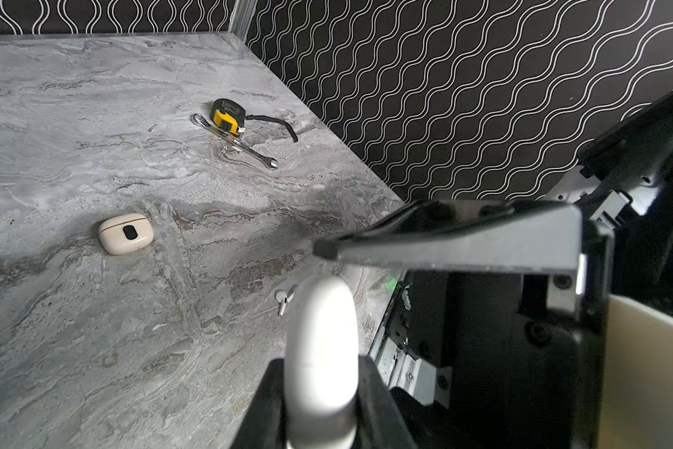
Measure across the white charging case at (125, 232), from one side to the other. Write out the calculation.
True size: about 4.5 cm
Edge pixels: (121, 215), (131, 251)
Size in the image = sqrt((131 - 121)^2 + (251 - 215)^2) = 37 px
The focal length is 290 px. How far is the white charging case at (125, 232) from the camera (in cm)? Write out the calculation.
Depth = focal length * true size / size in the image = 290 * 4.5 / 37 = 35.3 cm
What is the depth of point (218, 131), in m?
0.570
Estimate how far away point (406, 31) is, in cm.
65.4
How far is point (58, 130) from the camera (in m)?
0.407
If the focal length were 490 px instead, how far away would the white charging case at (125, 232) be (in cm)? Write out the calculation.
Depth = focal length * true size / size in the image = 490 * 4.5 / 37 = 59.6 cm
